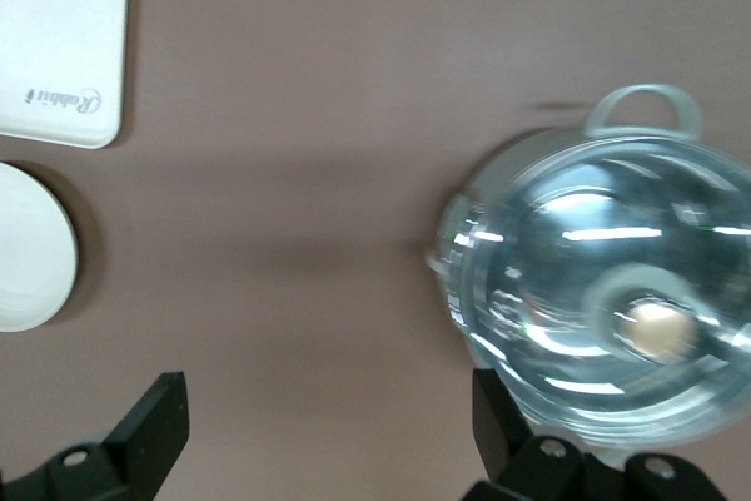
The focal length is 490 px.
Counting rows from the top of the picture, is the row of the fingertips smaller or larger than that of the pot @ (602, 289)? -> The row number is larger for the fingertips.
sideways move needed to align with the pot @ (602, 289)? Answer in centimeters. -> My estimate is 17.7cm right.
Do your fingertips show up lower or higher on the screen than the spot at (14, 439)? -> The fingertips are higher in the picture.
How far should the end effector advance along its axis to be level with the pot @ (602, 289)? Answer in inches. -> 6.4in along the approach axis.
